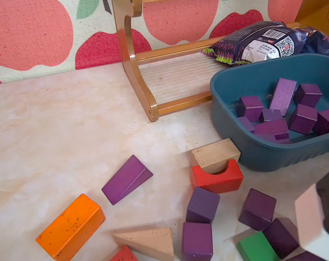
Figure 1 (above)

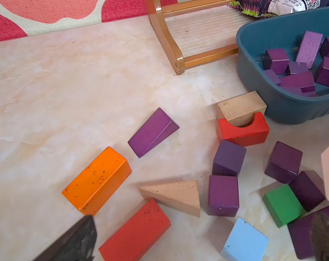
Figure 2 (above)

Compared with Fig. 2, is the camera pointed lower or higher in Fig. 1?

Higher.

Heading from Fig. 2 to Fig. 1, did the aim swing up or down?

Up.

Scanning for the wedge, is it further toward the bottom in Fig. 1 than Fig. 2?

Yes.

